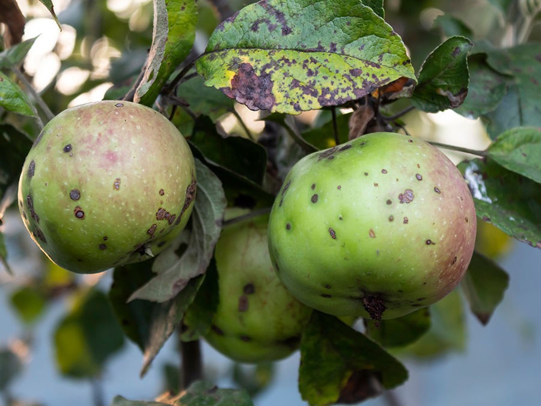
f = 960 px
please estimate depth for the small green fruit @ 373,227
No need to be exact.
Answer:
Around 0.29 m.
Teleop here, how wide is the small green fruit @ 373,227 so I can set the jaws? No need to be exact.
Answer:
Around 0.06 m.
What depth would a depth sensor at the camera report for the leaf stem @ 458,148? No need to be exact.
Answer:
Around 0.34 m.
